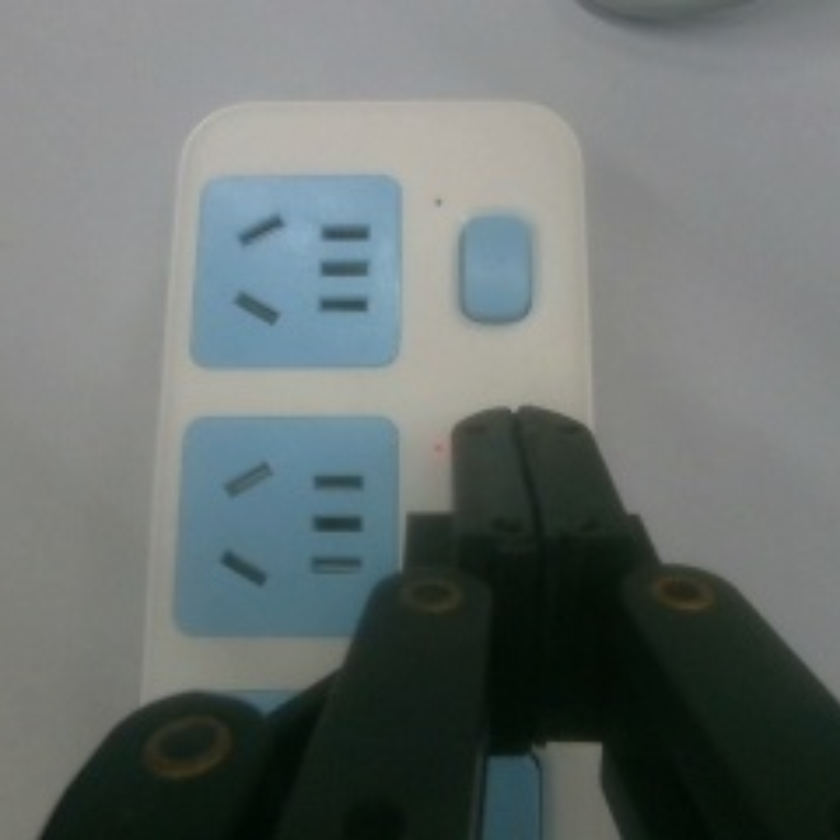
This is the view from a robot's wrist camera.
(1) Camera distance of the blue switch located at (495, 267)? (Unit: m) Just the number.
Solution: 0.126
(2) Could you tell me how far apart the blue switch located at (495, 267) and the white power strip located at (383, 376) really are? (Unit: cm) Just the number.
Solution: 2.6
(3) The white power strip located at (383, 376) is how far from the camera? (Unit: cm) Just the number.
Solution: 12.3
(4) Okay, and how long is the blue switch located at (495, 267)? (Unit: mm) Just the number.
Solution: 19
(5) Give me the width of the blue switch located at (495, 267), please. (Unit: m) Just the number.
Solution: 0.012
